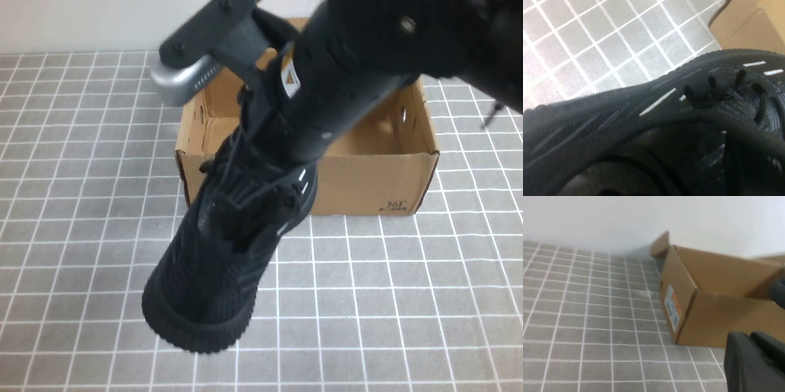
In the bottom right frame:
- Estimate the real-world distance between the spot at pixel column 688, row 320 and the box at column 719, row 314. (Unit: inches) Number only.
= 2.2
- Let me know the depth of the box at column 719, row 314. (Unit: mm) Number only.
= 439
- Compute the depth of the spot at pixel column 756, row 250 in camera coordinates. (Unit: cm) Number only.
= 83.6
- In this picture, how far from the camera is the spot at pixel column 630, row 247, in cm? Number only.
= 77.5
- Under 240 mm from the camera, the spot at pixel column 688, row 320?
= no
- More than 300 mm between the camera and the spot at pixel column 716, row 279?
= yes
